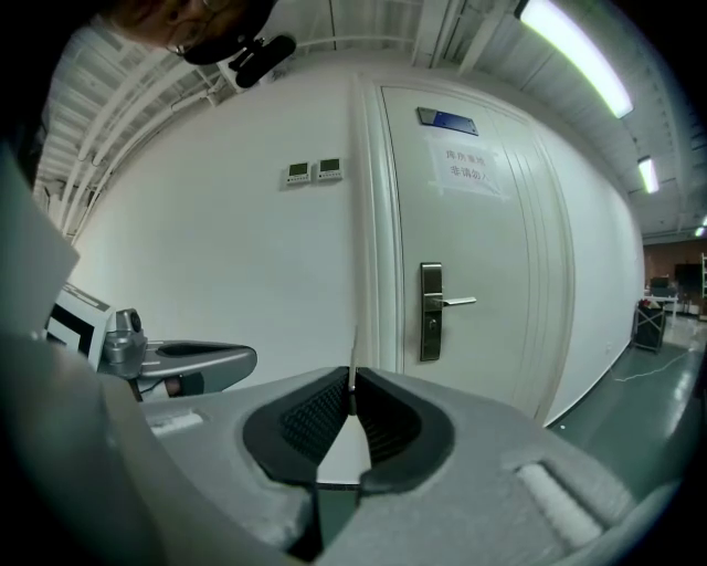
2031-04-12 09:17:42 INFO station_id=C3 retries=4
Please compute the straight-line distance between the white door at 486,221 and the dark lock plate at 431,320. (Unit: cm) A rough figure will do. approx. 41 cm
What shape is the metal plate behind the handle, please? The plate is a tall, narrow rectangle.
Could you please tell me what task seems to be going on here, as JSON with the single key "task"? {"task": "moving a gripper up to a closed door, possibly to open it"}
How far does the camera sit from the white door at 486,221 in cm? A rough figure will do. approx. 49 cm
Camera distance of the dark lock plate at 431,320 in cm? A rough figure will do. approx. 50 cm
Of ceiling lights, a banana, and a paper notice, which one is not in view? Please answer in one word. Banana
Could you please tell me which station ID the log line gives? Station C3
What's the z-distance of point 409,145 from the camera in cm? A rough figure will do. approx. 49 cm
